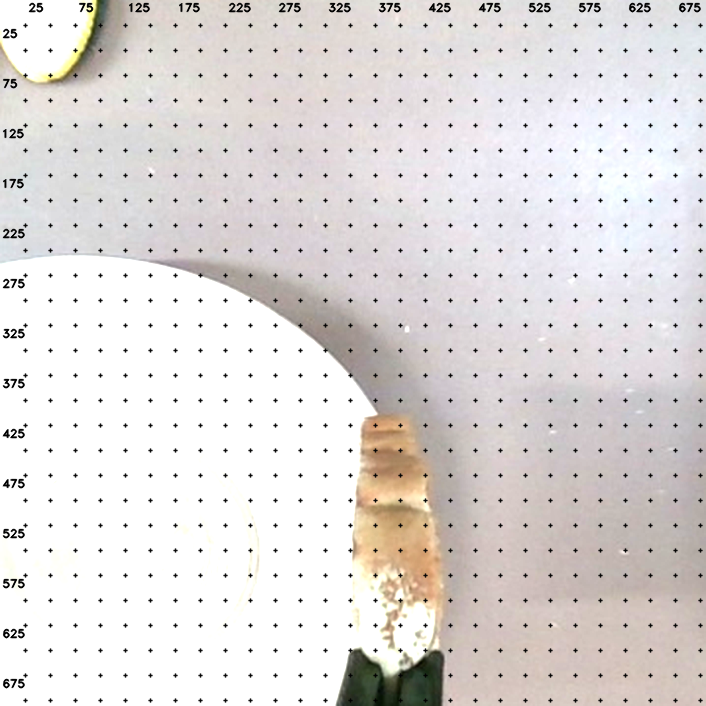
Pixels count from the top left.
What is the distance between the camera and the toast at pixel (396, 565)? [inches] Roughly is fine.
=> 6
